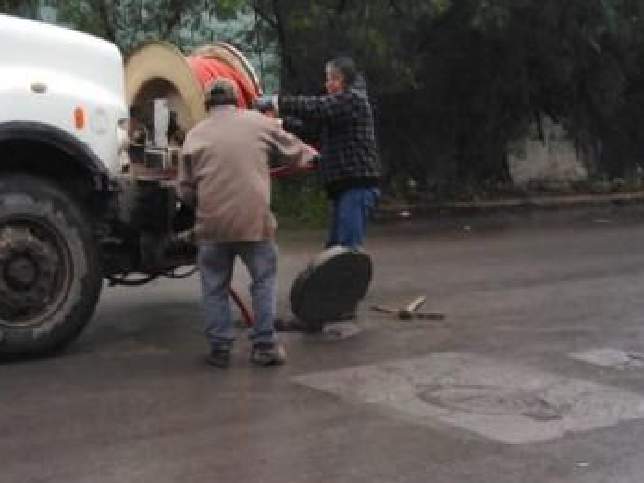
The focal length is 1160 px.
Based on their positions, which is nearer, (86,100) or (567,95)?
(86,100)

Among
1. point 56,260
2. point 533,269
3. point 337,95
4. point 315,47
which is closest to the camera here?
point 56,260

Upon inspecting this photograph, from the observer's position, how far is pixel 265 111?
753cm

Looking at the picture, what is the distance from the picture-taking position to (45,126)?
639 centimetres

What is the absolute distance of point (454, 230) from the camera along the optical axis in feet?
45.5

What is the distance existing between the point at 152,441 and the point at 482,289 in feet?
15.6

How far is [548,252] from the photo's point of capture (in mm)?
12076

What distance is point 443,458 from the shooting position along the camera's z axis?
5.26 meters

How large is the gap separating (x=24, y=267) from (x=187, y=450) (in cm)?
185

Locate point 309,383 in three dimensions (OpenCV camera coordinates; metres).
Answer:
(-0.07, 0.78, 6.42)

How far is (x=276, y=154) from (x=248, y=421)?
71.1 inches

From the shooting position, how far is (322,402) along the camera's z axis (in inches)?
238

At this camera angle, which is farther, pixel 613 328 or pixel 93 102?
pixel 613 328

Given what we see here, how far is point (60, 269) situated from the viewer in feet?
21.8

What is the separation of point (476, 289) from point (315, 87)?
208 inches

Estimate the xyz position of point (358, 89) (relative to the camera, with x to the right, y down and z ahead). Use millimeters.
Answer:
(245, -1053, 8051)

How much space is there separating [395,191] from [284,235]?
3661 mm

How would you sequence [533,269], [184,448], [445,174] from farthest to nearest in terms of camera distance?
[445,174] → [533,269] → [184,448]

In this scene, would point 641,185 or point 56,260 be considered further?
point 641,185

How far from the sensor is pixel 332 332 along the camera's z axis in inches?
304

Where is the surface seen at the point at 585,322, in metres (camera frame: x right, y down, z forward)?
(1.84, 0.57, 8.34)

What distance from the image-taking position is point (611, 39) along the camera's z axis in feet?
56.7

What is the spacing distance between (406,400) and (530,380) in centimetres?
90
